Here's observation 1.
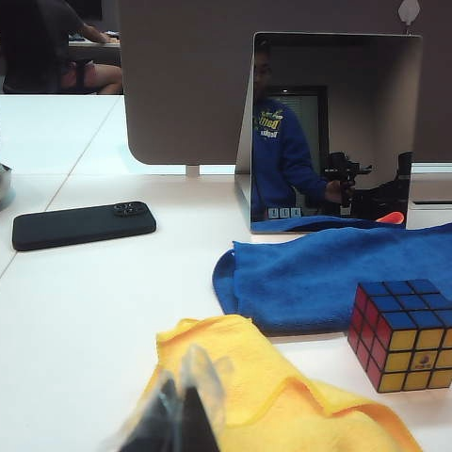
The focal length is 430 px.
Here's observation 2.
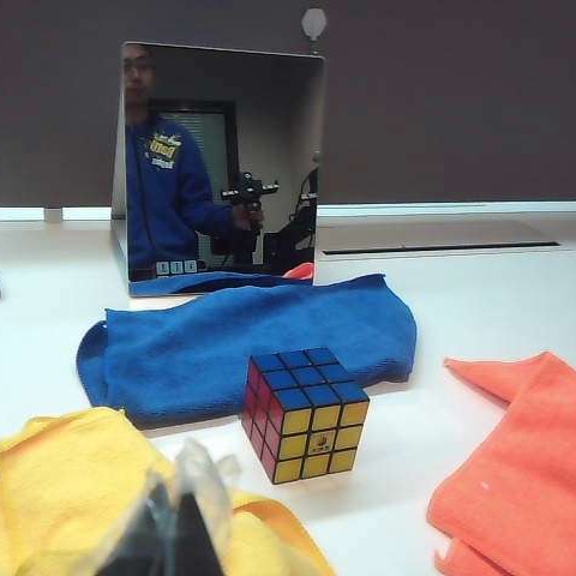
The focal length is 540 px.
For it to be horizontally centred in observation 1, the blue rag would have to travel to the left.
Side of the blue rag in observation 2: left.
